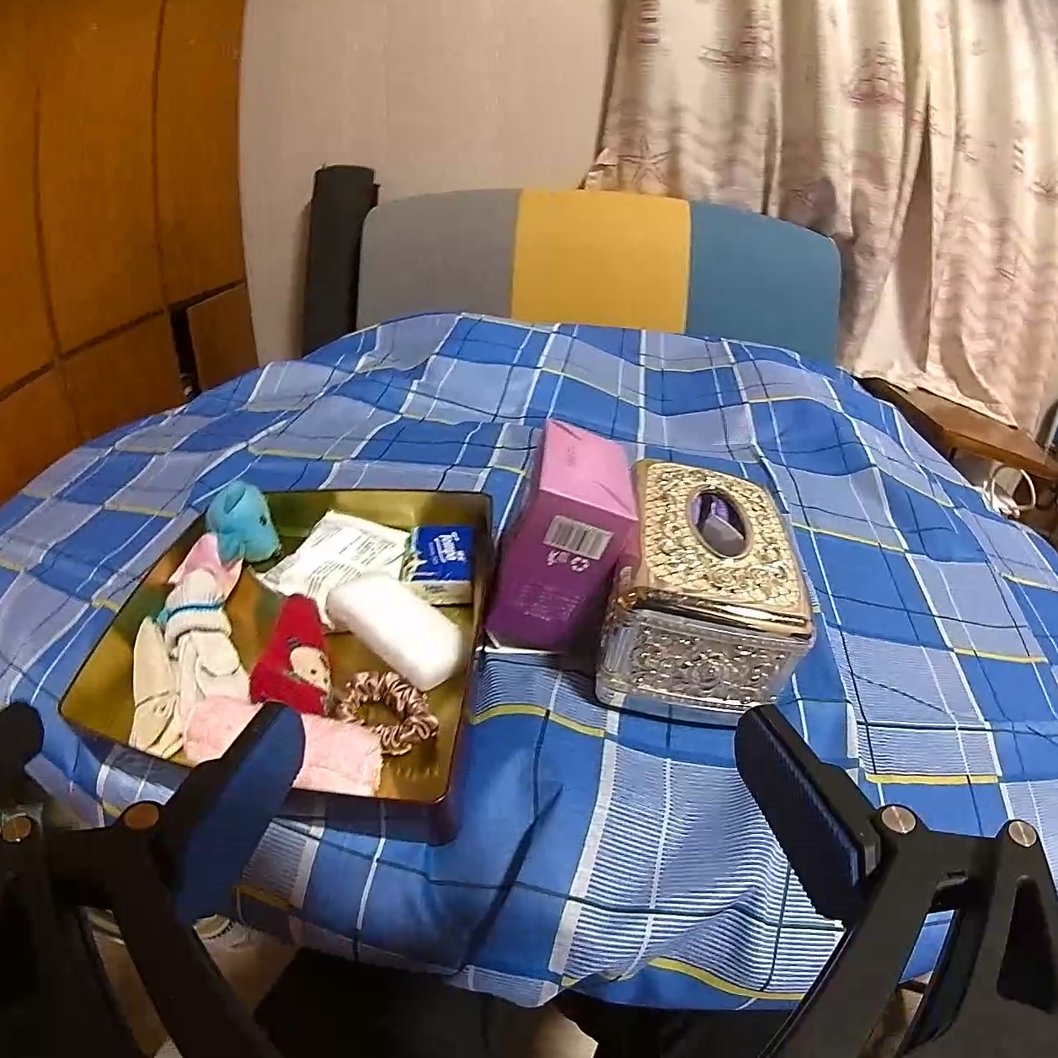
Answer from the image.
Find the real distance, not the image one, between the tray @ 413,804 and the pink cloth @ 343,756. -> A straight line from the tray @ 413,804 to the pink cloth @ 343,756 would be 5.5 centimeters long.
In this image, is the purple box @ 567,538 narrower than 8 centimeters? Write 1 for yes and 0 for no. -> 1
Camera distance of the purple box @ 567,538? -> The z-distance from the camera to the purple box @ 567,538 is 29.5 centimeters.
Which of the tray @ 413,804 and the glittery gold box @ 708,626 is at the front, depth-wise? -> The tray @ 413,804 and the glittery gold box @ 708,626 differ in depth, and the closer of them is the tray.
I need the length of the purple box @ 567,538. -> In the real world, the longest dimension of the purple box @ 567,538 is about 15.1 centimeters.
